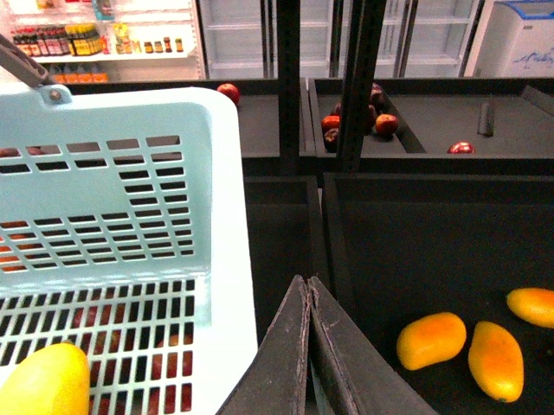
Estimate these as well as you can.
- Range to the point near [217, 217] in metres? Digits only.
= 0.188
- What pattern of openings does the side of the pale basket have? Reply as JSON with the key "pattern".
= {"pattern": "rows of slots"}
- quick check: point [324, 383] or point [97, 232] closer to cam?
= point [324, 383]
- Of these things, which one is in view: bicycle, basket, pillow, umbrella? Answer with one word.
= Basket
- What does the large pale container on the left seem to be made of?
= It seems to be made of plastic.
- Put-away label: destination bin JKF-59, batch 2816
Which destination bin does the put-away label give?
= The label gives destination bin JKF-59.
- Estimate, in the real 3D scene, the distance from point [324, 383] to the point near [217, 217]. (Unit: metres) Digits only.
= 0.124
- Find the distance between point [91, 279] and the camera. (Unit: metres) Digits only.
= 0.369
